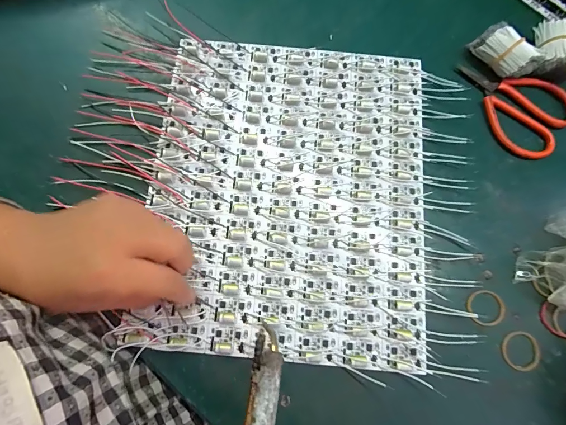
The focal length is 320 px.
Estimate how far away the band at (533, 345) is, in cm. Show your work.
Edges: (520, 330), (520, 371)
Real size: about 3.2 cm
Apparent size = 371 - 330 = 41 px
Distance from the camera = focal length * real size / apparent size = 320 * 3.2 / 41 = 25.0 cm
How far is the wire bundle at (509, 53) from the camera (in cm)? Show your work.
Edges: (483, 32), (529, 74)
Real size: about 5.9 cm
Apparent size = sqrt((529 - 483)^2 + (74 - 32)^2) = 62 px
Distance from the camera = focal length * real size / apparent size = 320 * 5.9 / 62 = 30.5 cm
